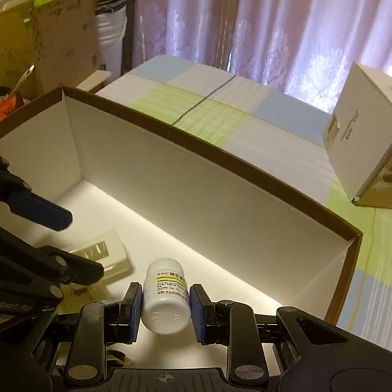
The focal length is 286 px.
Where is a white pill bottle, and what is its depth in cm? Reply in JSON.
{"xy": [166, 301], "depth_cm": 11.3}
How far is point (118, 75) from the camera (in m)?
1.288
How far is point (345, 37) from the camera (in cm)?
80.1
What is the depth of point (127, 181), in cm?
24.0
